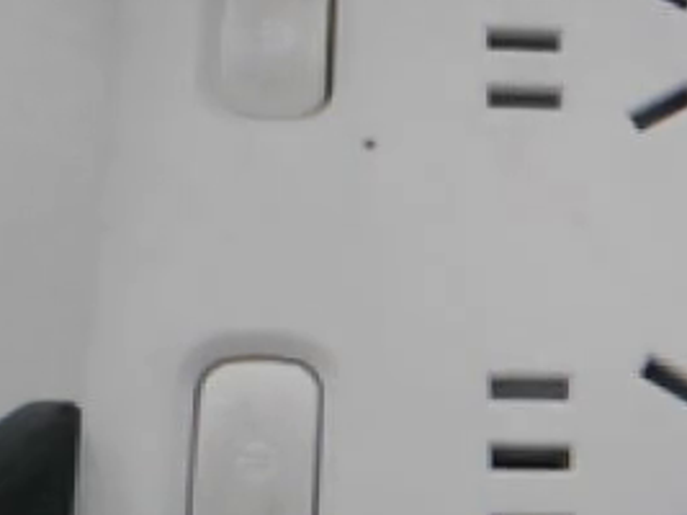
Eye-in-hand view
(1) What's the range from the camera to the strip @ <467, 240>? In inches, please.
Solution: 4.7 inches
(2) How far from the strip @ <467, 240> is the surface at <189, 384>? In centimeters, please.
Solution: 2.9 centimeters
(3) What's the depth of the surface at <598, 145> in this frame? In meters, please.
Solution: 0.122 meters
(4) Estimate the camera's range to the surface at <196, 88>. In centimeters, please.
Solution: 12.6 centimeters
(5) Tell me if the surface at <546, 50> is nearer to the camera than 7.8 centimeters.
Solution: no
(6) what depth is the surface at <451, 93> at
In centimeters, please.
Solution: 12.4 centimeters
